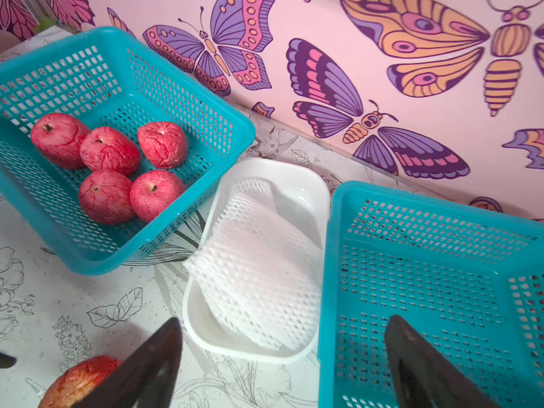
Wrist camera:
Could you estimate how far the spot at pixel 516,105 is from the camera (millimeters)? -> 294mm
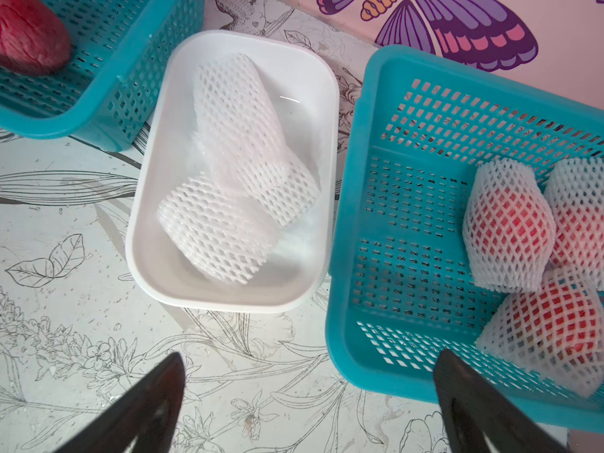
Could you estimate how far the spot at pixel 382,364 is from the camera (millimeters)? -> 177mm
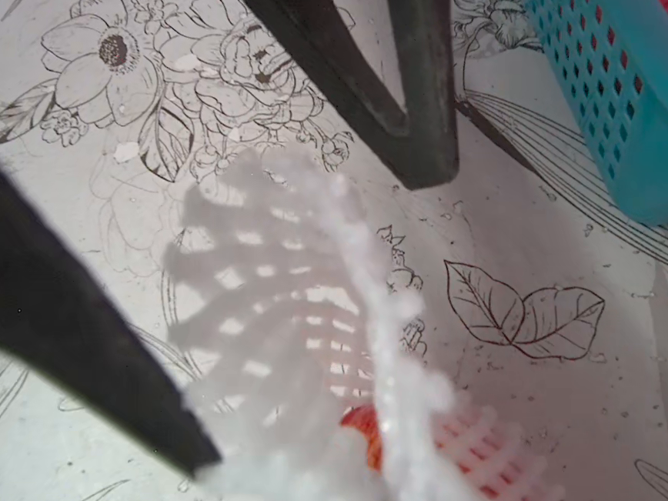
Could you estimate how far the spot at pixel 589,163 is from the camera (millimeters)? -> 230mm
